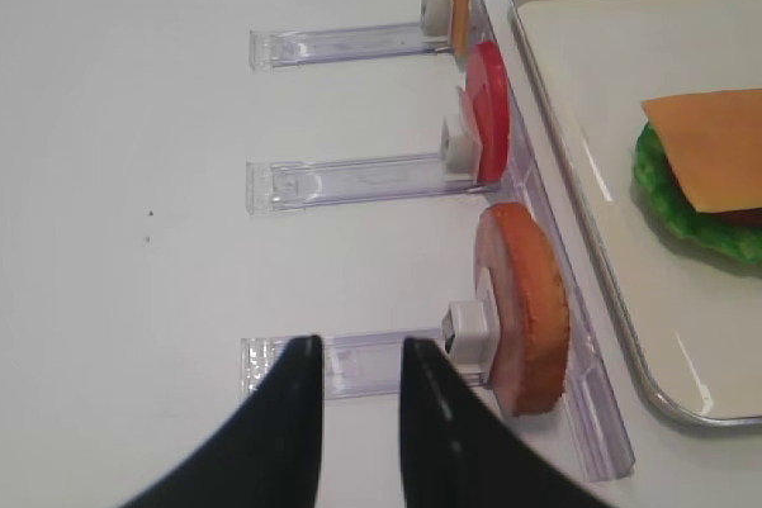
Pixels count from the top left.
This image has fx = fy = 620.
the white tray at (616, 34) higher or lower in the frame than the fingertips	higher
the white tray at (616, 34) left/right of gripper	right
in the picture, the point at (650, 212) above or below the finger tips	above
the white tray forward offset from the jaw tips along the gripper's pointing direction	0.369 m
